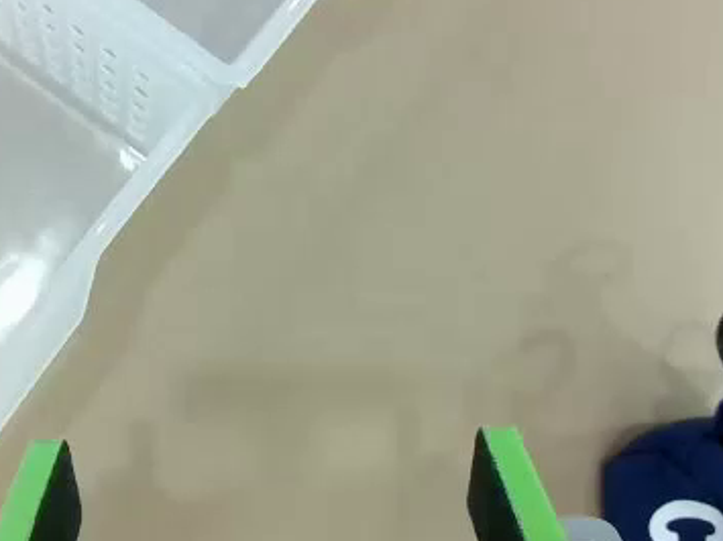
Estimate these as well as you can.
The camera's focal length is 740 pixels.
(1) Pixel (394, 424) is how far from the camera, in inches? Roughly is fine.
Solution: About 11 in.
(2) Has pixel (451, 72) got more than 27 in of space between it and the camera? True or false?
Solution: False.
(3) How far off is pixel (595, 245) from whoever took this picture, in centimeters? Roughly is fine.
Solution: About 31 cm.
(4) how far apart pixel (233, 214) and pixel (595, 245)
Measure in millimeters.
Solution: About 152 mm.
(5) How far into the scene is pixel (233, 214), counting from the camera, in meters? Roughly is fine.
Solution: About 0.26 m.
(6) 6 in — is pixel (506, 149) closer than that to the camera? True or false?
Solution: False.
